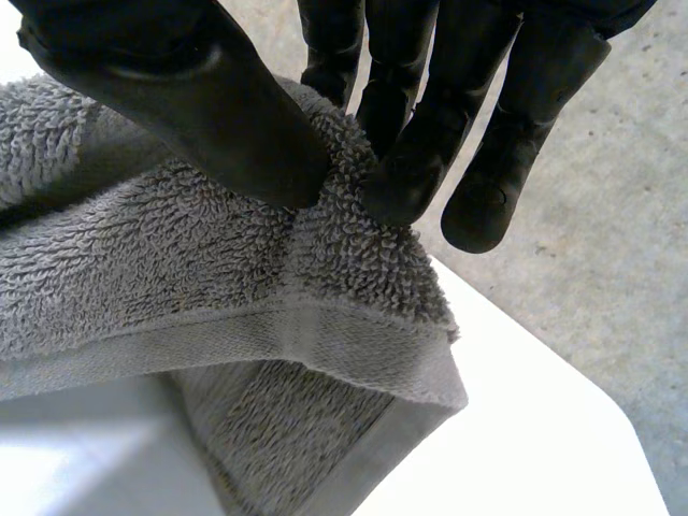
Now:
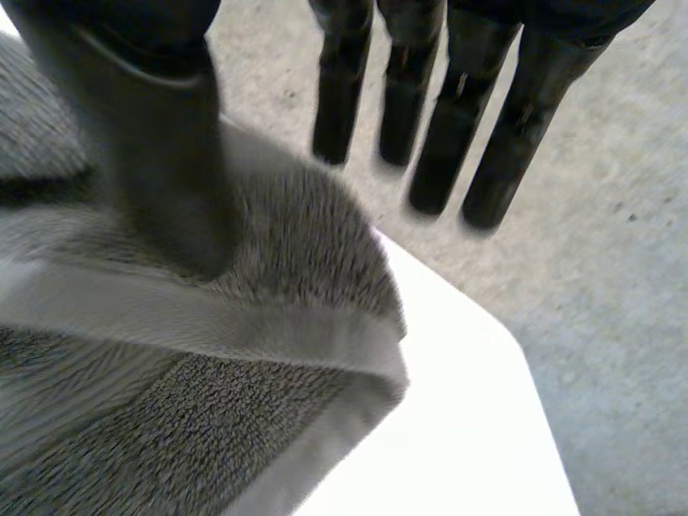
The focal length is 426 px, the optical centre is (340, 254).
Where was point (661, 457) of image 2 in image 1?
out of view
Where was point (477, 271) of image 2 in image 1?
[585, 343]
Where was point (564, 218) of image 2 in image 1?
[678, 300]
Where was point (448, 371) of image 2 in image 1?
[562, 438]
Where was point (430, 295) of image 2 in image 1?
[540, 363]
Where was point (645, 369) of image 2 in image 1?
out of view
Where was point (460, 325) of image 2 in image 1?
[569, 395]
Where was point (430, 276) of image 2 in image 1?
[538, 345]
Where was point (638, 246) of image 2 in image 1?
out of view
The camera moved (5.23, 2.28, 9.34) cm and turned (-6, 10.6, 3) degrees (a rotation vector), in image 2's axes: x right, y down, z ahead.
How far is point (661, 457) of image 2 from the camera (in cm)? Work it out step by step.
Same point in image 1: out of view, so can't triangulate
Depth by eye ≈ 62.0 cm
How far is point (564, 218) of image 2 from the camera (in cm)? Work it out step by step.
Same point in image 1: (678, 300)
Lens distortion: small
Without the rotation = (678, 300) rotated by (6, -10.6, -3) degrees = (565, 239)
Disparity in y = 239 − 218 = 21 px
Pixels from centre = 239 − 254 = -15 px
Depth = (focal length × move down − pixels from centre × move ahead) / disparity = (426 × 2.28 − (-15) × 9.34) / 21 = (971.28 − (-140.1)) / 21 = 1111.38 / 21 = 52.9 cm
